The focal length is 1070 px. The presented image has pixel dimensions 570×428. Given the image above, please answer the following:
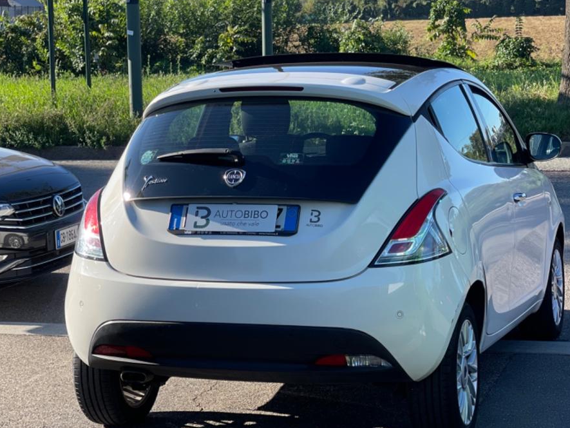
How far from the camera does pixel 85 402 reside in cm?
482

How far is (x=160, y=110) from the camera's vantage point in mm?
4866

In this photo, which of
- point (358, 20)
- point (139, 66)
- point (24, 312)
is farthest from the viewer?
point (358, 20)

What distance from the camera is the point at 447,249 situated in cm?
438

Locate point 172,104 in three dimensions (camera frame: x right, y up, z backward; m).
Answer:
(-0.51, 0.50, -4.85)

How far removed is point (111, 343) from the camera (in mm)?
4418

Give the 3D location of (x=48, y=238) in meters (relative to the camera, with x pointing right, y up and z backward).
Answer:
(-1.64, -0.17, -7.42)

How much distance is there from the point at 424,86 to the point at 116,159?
475 inches

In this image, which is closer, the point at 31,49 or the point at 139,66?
the point at 139,66

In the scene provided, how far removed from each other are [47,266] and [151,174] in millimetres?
3090

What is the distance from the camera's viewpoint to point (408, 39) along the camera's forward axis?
3114 cm

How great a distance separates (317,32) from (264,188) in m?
27.6

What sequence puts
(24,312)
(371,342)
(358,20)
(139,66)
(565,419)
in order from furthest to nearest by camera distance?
(358,20)
(139,66)
(24,312)
(565,419)
(371,342)

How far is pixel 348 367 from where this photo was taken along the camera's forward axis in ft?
13.9

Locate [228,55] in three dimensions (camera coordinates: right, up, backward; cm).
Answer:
(-164, 458, -3078)

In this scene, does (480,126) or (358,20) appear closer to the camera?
(480,126)

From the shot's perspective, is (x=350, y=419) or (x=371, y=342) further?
(x=350, y=419)

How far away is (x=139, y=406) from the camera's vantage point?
5.01 metres

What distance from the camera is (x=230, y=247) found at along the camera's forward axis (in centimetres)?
427

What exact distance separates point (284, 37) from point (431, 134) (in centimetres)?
2754

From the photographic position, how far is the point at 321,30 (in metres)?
31.5

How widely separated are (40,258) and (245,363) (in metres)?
3.44

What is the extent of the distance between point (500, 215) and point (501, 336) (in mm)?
629
